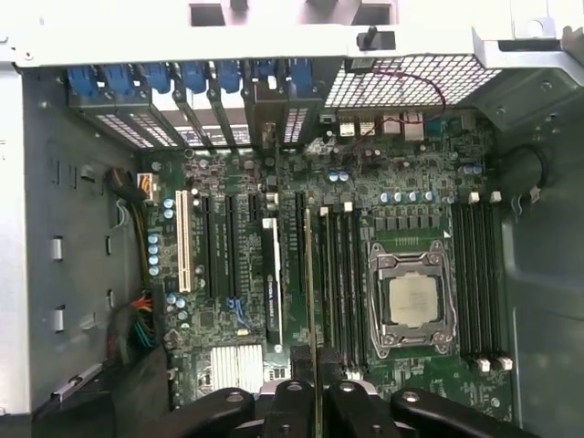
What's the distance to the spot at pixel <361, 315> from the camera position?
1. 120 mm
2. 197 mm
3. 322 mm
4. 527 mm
3.

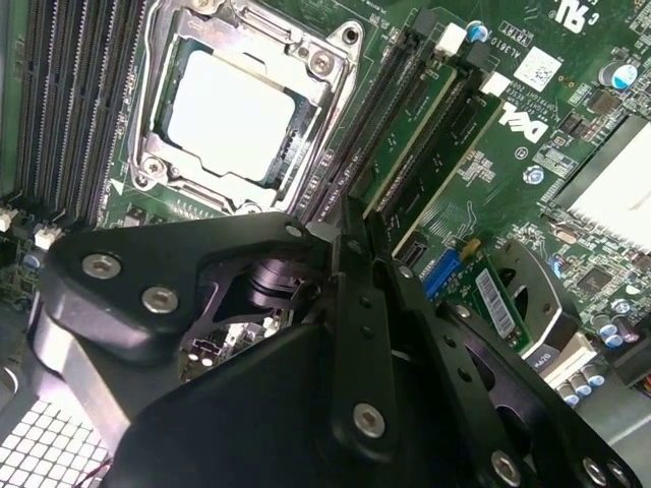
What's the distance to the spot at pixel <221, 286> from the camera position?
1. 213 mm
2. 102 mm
2.

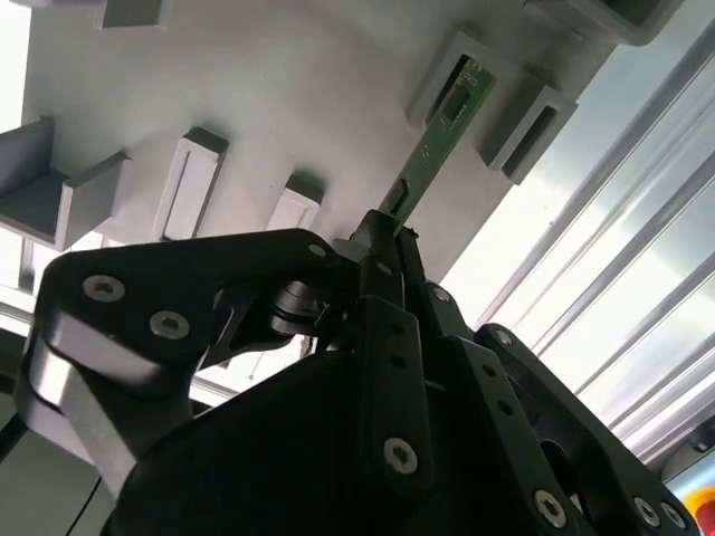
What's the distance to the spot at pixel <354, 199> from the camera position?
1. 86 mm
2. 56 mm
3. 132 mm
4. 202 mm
4.

